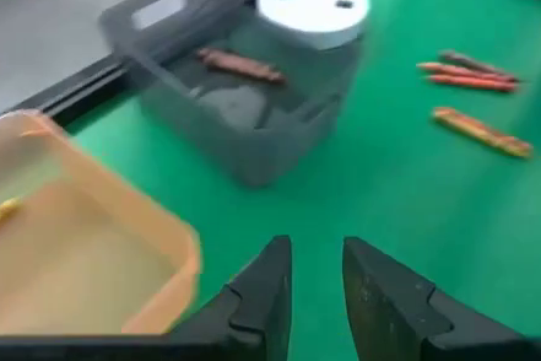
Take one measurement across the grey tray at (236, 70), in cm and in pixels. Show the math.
Actual size: about 22.0 cm
Opposite edges: (104, 13), (333, 126)
Size in pixels = sqrt((333 - 104)^2 + (126 - 13)^2) = 255 px
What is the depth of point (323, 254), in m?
0.306
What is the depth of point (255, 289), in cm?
7.3
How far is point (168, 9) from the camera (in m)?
0.386
